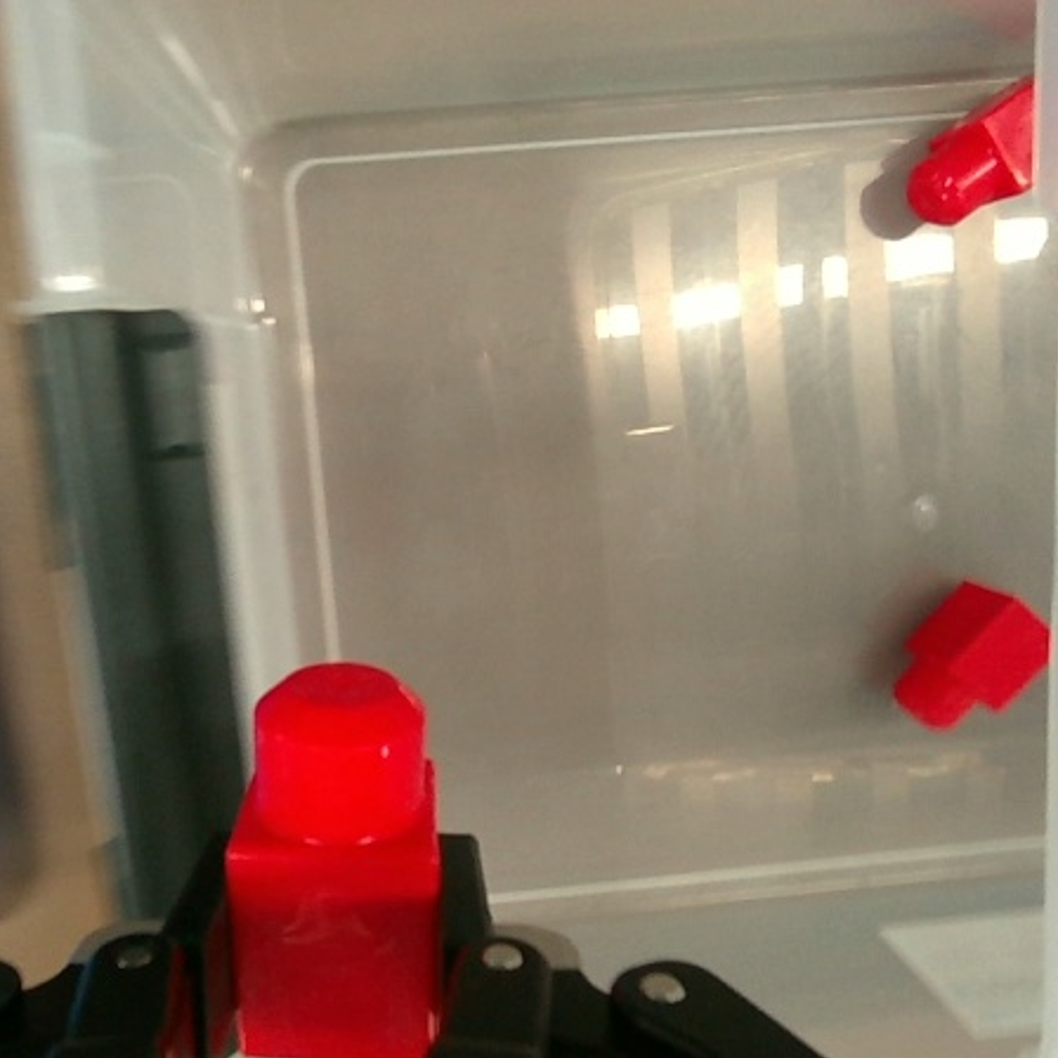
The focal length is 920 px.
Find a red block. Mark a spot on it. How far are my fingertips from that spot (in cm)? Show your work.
Where the fingertips would meet: at (339, 923), depth ≈ 16.4 cm
Red block: at (334, 863), depth ≈ 13.2 cm
Forward = object depth - fingertip depth = 13.2 - 16.4 = -3.2 cm
Right of the fingertips ≈ 0.1 cm
Down from the fingertips ≈ -2.1 cm
Straight-line distance = √(forward² + right² + down²) = √((-3.2)² + 0.1² + (-2.1)²) = 3.8 cm
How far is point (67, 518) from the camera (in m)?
0.187
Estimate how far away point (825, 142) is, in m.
0.341
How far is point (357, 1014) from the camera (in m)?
0.135
